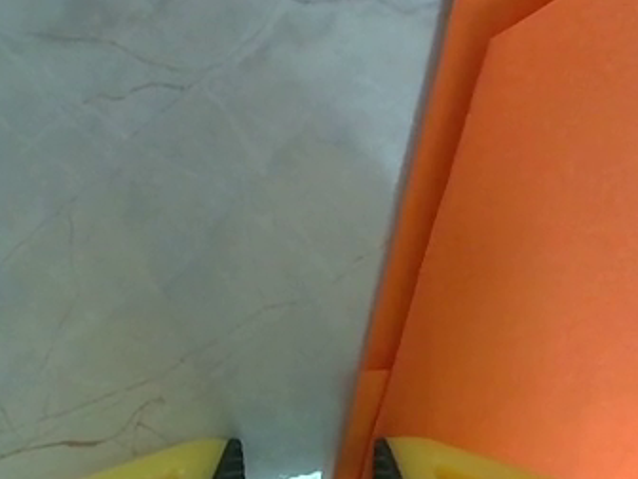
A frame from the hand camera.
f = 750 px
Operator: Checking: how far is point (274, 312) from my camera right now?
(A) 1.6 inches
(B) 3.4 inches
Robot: (B)
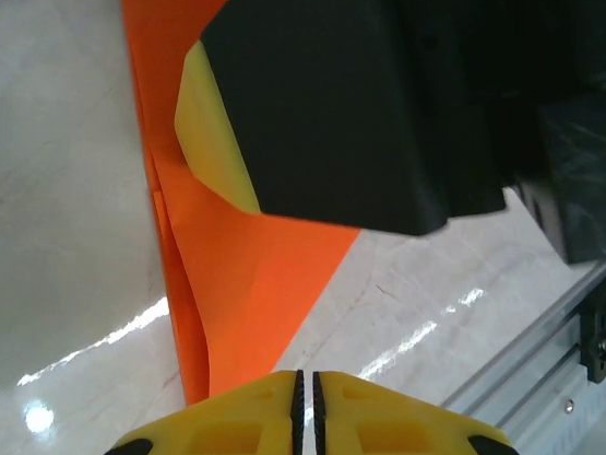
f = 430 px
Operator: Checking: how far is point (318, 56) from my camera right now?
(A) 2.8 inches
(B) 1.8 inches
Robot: (A)
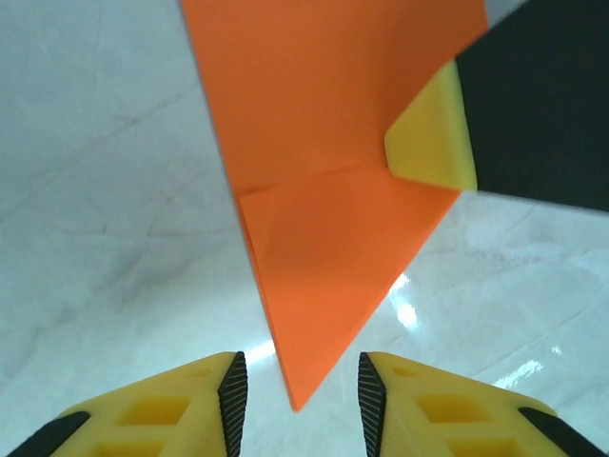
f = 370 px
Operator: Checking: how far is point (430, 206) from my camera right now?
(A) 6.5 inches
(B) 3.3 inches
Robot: (A)
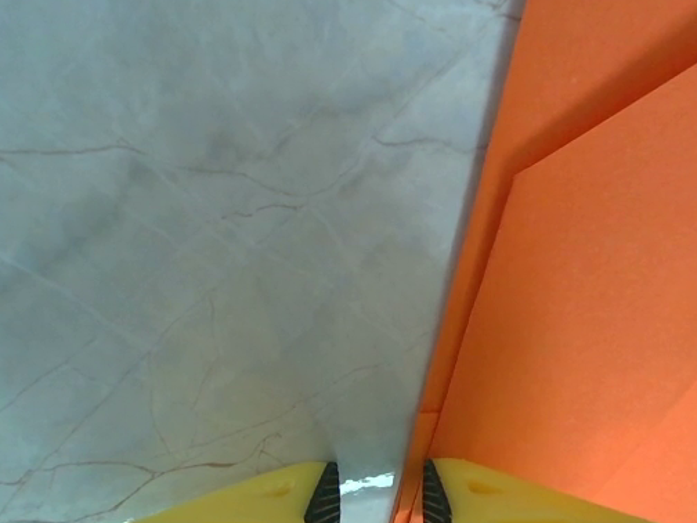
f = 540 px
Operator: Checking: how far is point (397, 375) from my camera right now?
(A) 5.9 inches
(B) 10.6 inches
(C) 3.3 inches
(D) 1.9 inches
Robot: (C)
